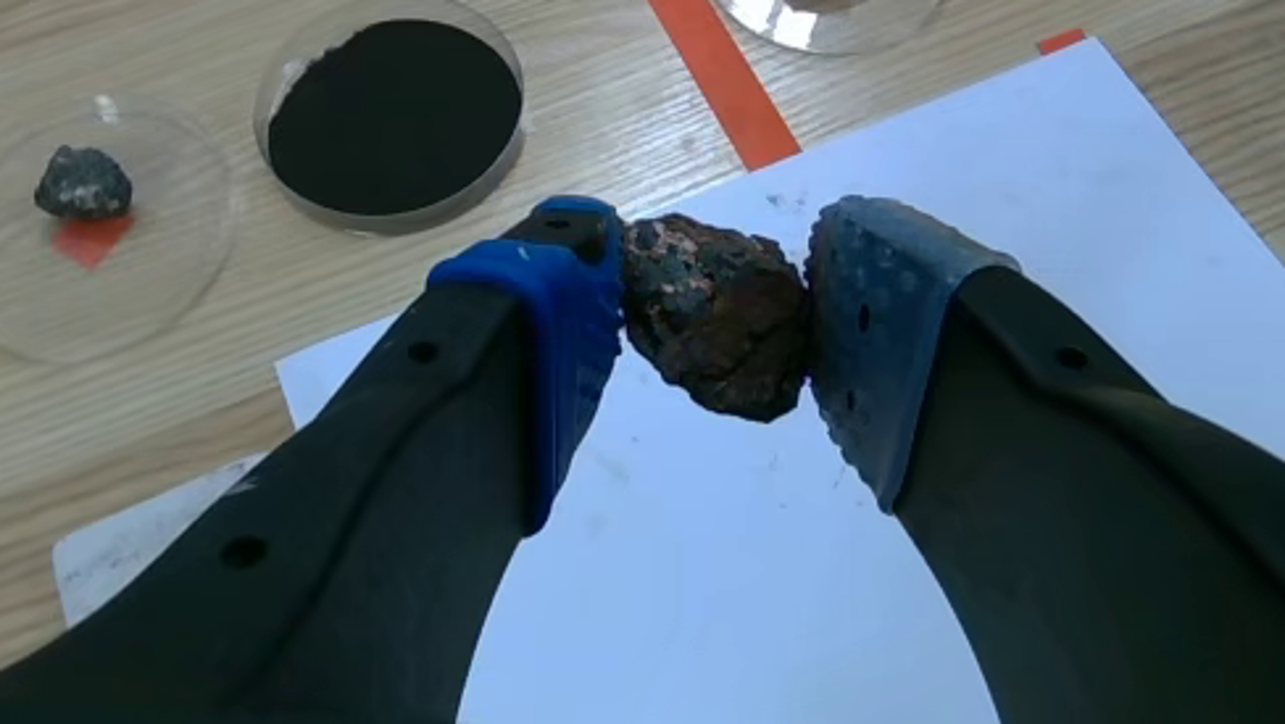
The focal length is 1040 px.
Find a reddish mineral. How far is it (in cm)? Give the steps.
Position in the image: (722, 327)
Edge pixels: (698, 403), (727, 229)
Span in the image = √((727 − 698)² + (403 − 229)²) = 176 px
Real span ≈ 2.6 cm
Distance from the camera = focal length × real span / span in the image = 1040 × 2.6 / 176 = 15.4 cm
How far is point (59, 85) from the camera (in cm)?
34.9
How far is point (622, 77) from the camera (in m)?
0.352
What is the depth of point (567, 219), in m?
0.140
